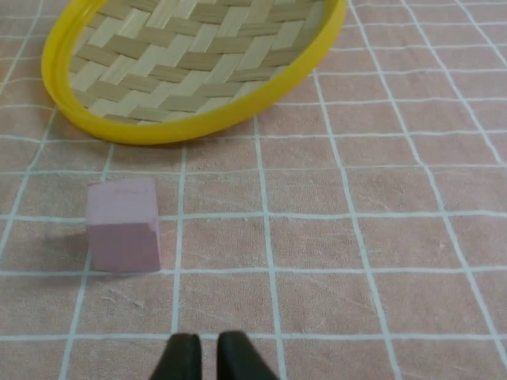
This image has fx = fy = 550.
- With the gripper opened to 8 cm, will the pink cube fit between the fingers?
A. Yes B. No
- A. Yes
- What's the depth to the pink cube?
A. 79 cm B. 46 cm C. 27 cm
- C. 27 cm
